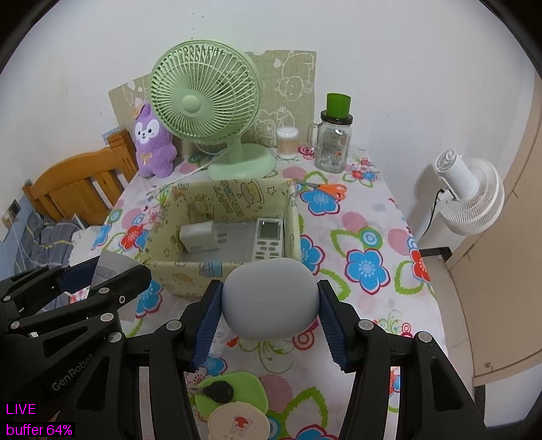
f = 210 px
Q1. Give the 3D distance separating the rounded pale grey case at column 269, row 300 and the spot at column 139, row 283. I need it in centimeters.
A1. Estimated: 8.7 cm.

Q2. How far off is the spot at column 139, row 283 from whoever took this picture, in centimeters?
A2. It's about 11.7 cm away.

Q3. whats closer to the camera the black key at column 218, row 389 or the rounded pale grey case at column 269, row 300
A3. The rounded pale grey case.

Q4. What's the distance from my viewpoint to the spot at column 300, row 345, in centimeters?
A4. The spot at column 300, row 345 sits about 24.5 cm away.

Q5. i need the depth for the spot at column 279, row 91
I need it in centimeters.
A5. I'd estimate 45.2 cm.

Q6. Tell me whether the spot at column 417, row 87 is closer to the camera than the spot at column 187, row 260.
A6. Nope.

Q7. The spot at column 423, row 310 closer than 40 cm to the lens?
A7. Yep.

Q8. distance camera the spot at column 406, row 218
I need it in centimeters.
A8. Looks like 81.1 cm.

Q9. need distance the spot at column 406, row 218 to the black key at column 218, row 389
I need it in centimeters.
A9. About 95.9 cm apart.

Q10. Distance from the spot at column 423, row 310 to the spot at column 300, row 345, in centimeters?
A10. Around 20.6 cm, point to point.

